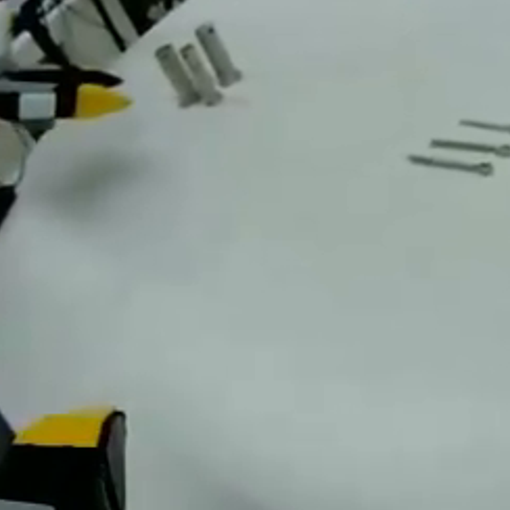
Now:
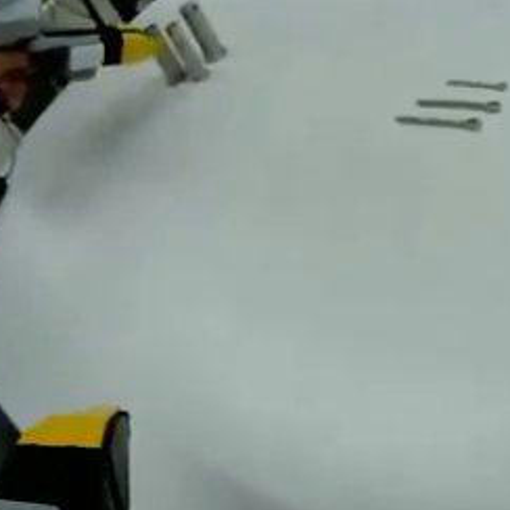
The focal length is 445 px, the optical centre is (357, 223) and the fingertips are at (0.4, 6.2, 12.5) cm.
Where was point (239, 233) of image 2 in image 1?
[249, 265]
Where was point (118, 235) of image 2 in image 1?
[127, 257]
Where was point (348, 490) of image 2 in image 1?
[347, 509]
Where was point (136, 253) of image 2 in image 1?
[146, 277]
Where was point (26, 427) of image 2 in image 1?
[22, 428]
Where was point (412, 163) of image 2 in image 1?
[423, 201]
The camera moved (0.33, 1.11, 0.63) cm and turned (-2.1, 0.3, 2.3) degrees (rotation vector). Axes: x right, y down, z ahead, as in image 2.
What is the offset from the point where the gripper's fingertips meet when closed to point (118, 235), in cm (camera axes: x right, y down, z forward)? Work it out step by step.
Match in image 1: (127, 257)
Lens distortion: too large to triangulate
Depth by eye ≈ 28.6 cm
Right of the camera ≈ -17.1 cm
Down from the camera ≈ 0.8 cm
Offset = (right, down, depth) - fingertips = (-17.1, 0.8, 28.6) - (0.4, 6.2, 12.5) = (-17.5, -5.4, 16.1) cm
Between the fingers? no
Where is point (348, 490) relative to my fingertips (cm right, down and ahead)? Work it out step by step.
Match in image 1: (347, 509)
Lens distortion: too large to triangulate
Depth by eye ≈ 15.1 cm
Right of the camera ≈ -0.4 cm
Down from the camera ≈ 10.4 cm
Offset = (right, down, depth) - fingertips = (-0.4, 10.4, 15.1) - (0.4, 6.2, 12.5) = (-0.8, 4.2, 2.6) cm
Between the fingers? no
